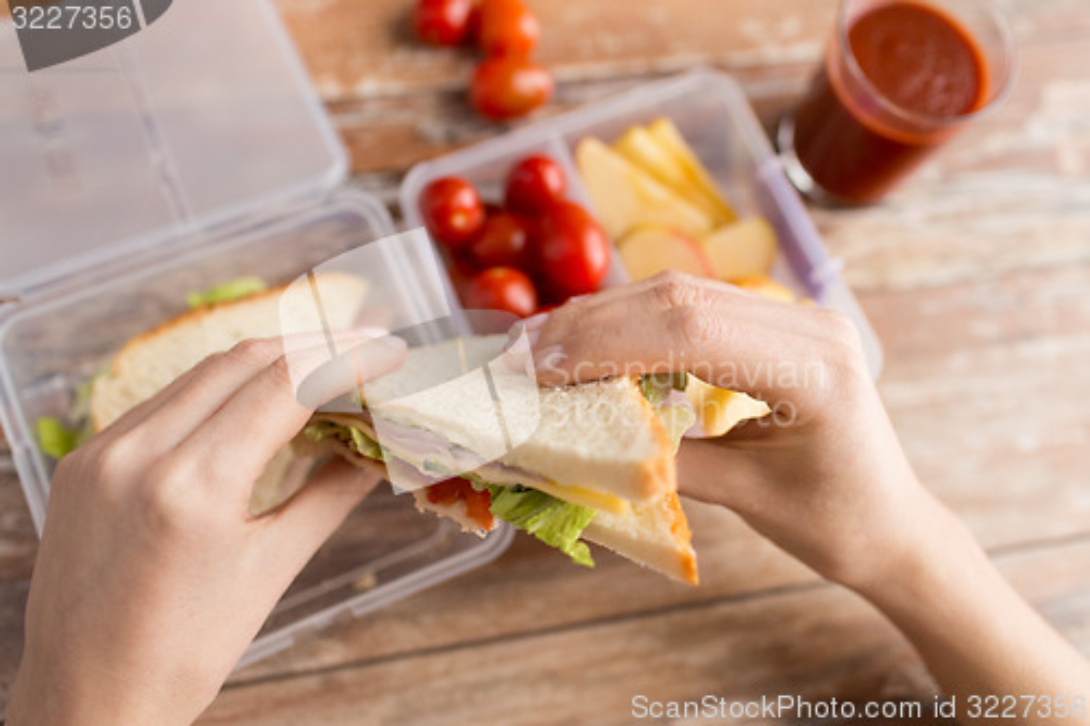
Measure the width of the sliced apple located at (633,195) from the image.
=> 2.8 cm.
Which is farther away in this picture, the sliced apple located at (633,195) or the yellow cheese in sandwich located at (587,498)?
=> The sliced apple.
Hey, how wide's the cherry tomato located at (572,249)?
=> 2.8 cm.
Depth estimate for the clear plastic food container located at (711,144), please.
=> 56.9 cm.
